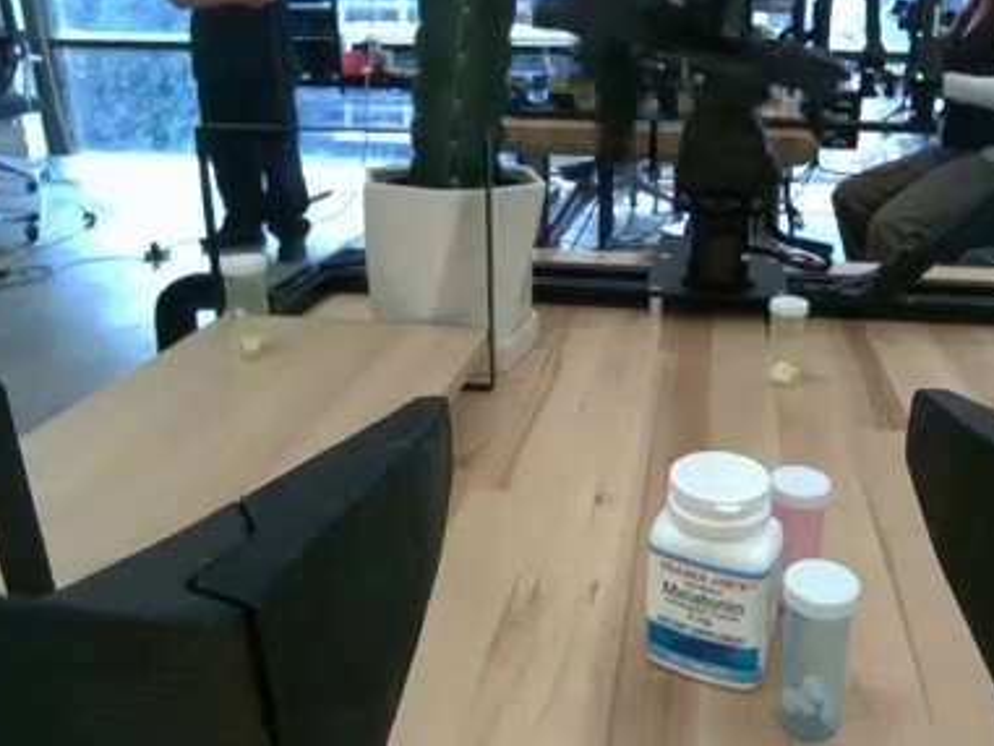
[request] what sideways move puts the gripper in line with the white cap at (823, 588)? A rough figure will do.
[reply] 7 cm right
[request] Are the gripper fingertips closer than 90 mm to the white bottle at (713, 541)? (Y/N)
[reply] N
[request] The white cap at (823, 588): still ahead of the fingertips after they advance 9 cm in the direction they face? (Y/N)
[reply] Y
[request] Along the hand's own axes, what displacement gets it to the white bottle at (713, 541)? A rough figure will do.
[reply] 3 cm right / 14 cm down / 17 cm forward
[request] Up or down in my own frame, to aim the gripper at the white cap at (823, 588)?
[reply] down
